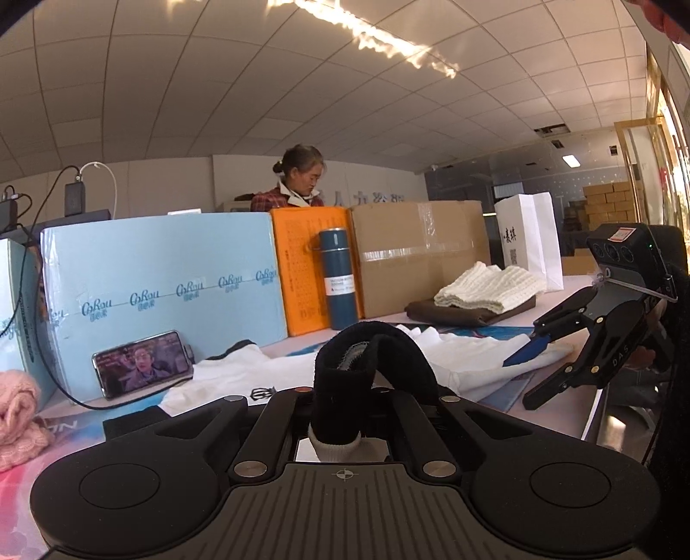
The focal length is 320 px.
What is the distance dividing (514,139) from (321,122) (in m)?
3.195

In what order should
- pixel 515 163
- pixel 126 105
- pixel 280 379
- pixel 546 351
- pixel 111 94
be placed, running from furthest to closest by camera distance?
pixel 515 163 → pixel 126 105 → pixel 111 94 → pixel 280 379 → pixel 546 351

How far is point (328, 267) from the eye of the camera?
689mm

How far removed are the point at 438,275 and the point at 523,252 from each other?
242mm

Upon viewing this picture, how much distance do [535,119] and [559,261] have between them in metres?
4.203

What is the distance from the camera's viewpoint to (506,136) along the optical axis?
419.9 centimetres

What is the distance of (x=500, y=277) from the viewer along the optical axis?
65.9cm

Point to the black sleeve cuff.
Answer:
(366, 370)

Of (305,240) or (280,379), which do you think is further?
(305,240)

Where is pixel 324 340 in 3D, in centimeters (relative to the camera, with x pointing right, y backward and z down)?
(-4.3, -62.4, 8.4)

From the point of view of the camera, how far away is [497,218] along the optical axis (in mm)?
870

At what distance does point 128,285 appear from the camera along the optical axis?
0.428m

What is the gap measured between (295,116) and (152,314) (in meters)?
3.486

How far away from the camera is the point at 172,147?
321.9 centimetres

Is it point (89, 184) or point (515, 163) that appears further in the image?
point (515, 163)

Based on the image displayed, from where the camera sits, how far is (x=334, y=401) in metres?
0.093

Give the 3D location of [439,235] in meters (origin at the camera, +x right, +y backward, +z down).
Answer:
(0.246, -0.824, -0.162)

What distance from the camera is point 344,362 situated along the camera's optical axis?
100 mm
